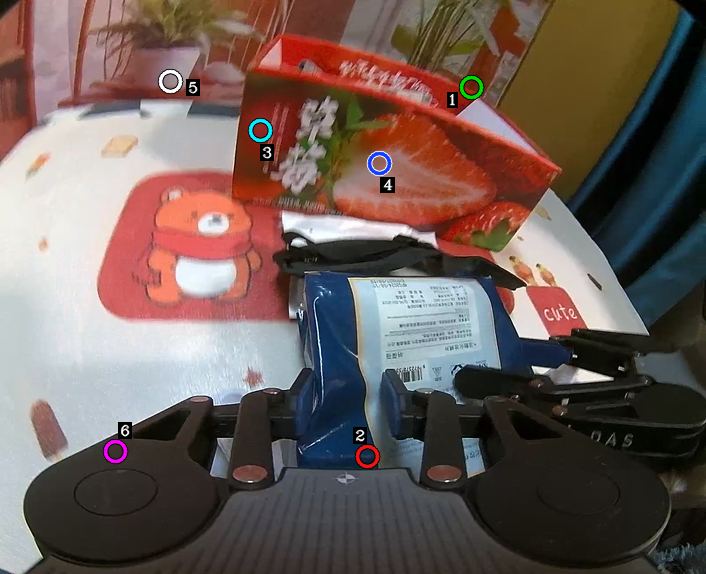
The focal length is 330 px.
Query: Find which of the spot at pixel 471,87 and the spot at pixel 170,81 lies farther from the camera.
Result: the spot at pixel 471,87
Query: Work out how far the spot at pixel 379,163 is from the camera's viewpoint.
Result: 26.0 centimeters
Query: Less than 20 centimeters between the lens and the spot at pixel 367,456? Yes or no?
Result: yes
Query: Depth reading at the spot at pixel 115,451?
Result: 5.5 centimeters
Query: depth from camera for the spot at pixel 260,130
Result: 22.8 centimeters
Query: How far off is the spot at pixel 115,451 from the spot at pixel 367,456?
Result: 11.1 centimeters
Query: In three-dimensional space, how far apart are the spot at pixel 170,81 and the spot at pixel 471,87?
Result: 62.6 centimeters
